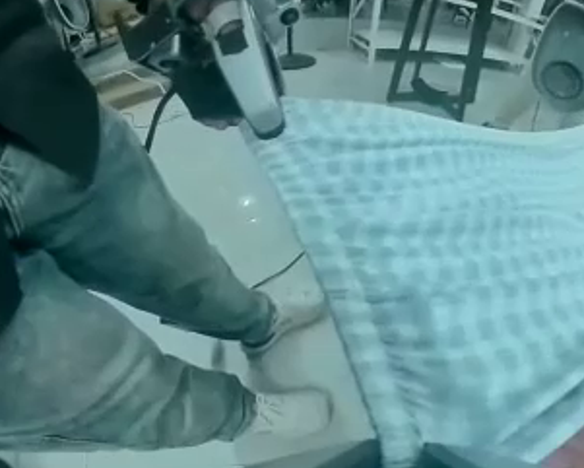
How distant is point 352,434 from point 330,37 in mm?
3381

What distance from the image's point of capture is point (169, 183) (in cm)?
150.5

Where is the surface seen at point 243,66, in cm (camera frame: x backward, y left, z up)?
(-21.6, 4.0, 11.9)

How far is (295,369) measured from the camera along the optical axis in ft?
2.498

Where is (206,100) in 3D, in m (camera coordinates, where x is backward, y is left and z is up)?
(-0.269, 0.078, 0.116)

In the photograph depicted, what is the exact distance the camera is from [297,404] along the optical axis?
0.657 metres

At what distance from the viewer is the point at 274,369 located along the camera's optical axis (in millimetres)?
771

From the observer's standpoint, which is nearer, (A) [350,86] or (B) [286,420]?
(B) [286,420]

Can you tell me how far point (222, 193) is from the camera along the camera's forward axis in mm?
1367

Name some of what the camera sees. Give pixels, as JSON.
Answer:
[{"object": "trousers", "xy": [480, 280]}]

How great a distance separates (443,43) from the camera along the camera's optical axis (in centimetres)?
253.2

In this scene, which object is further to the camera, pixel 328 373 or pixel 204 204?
pixel 204 204

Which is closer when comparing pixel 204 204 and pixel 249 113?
pixel 249 113

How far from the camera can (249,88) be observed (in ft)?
0.721

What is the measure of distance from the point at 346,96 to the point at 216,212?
50.07 inches

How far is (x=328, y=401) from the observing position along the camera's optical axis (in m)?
0.678

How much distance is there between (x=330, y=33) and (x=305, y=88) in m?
1.259

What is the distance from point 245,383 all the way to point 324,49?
3.125m
